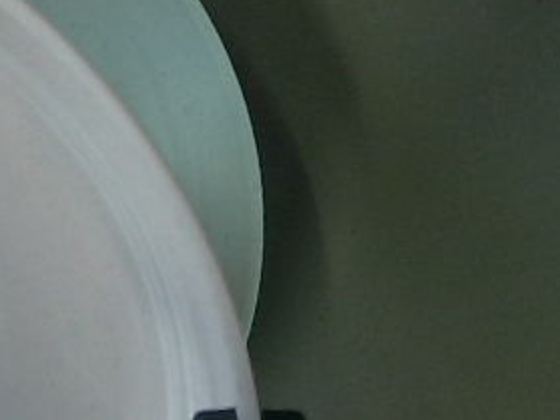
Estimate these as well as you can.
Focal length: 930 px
**Question:** does the surface at (269, 384) sit further than 400mm away from the lens
**Answer:** No.

**Question:** does the surface at (83, 408) sit further than 90mm away from the lens
**Answer:** Yes.

**Question:** does the surface at (245, 372) sit further than 70mm away from the lens
**Answer:** Yes.

**Question:** does the surface at (460, 220) sit further than 570mm away from the lens
**Answer:** No.

**Question:** does the surface at (221, 91) sit further than 500mm away from the lens
**Answer:** No.

**Question:** does the surface at (500, 35) sit further than 200mm away from the lens
**Answer:** Yes.

**Question:** Estimate the distance from the camera to the surface at (344, 228). (in millimetres)
**Answer:** 249mm.

**Question:** Give the 3D distance separating the surface at (269, 384) and the surface at (460, 220). (in millimetres)
**Answer:** 67mm.

